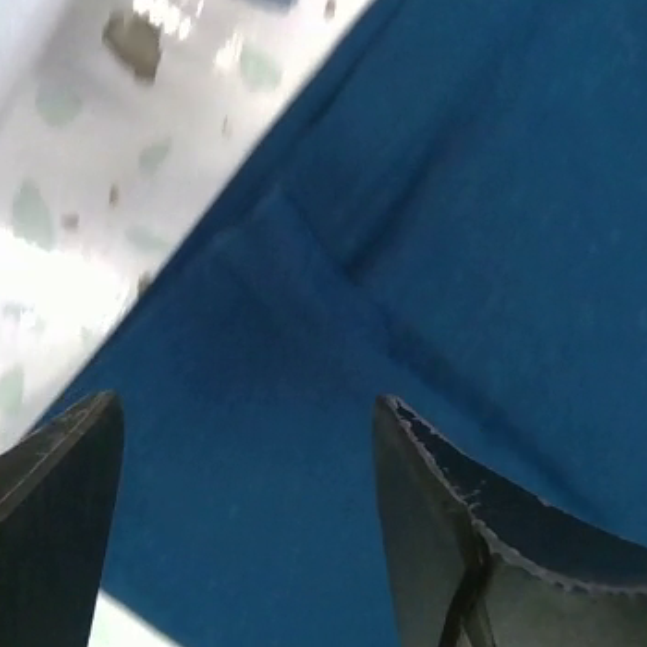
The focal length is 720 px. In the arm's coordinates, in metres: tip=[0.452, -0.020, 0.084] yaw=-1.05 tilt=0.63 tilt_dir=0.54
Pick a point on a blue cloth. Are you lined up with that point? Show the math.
Blue cloth: pixel (553, 211)
Where the gripper would land if lowered vertically: (255, 323)
Error right in the image ≈ 0.086 m
Error up in the image ≈ 0.036 m
Image right, in the arm's axes = (cos(yaw), sin(yaw)) = (cos(-1.05), sin(-1.05)) = (0.498, -0.867)
Image up, in the arm's axes = (-sin(yaw), cos(yaw)) = (0.867, 0.498)
Move = error right · image right + error up · image up = 0.086 · (0.498, -0.867) + 0.036 · (0.867, 0.498) = (0.074, -0.057) m
Goal = tip + move = (0.452, -0.020) + (0.074, -0.057) = (0.526, -0.077) m
Length of the move = √(0.074² + (-0.057)²) = 0.093 m
Lined up (within 0.02 m)? 0.093 ≥ 0.02, so no
